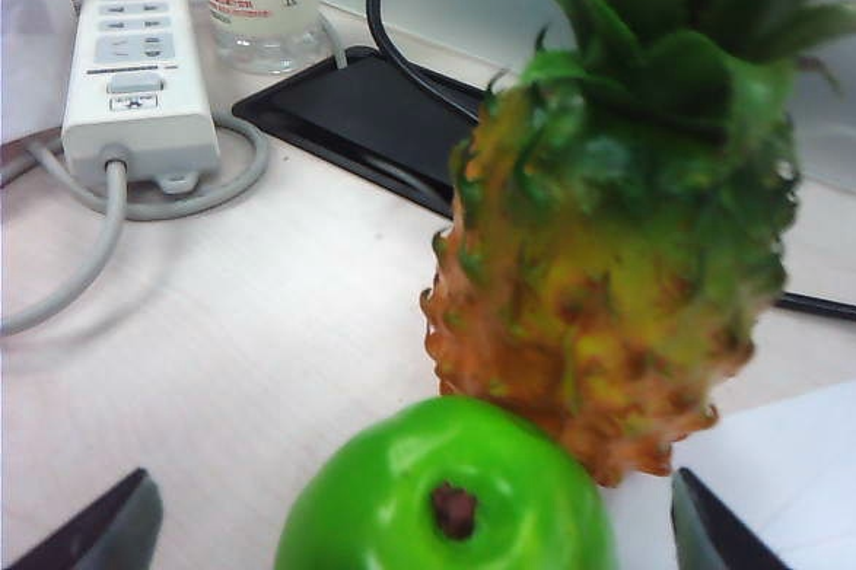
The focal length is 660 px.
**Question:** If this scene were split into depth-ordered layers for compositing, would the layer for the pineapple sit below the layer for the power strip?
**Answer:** no

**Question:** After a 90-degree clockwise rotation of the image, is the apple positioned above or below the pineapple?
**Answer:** above

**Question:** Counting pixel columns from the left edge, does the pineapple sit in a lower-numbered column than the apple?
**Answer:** no

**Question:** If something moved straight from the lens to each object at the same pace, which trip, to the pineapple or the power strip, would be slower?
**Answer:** the power strip

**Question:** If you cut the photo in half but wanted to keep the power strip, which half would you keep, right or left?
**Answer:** left

